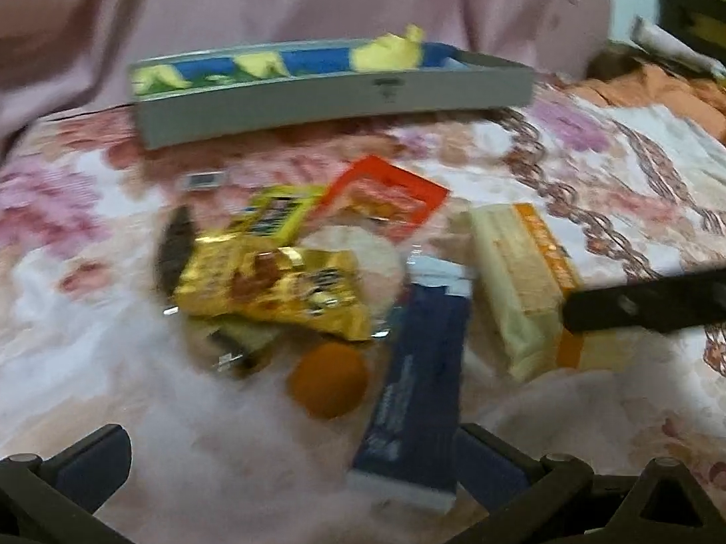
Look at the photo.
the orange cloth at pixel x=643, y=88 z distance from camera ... 25.2 inches.
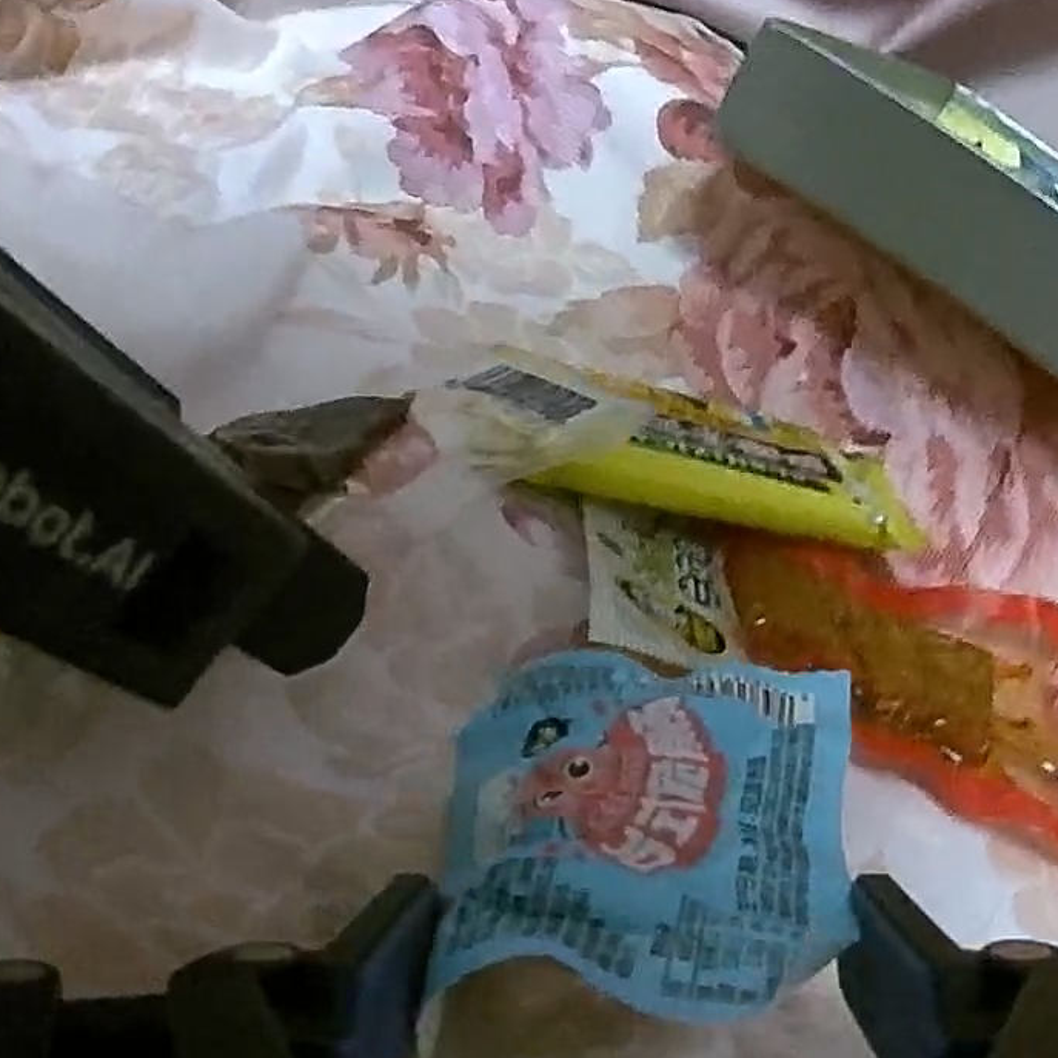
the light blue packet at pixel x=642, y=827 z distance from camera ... 5.5 inches.
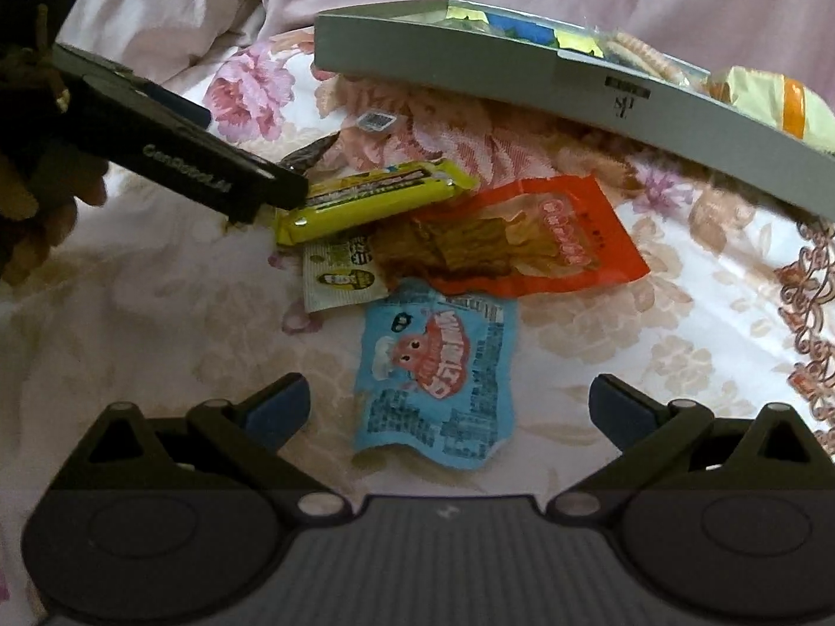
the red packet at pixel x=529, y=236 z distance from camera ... 8.6 inches.
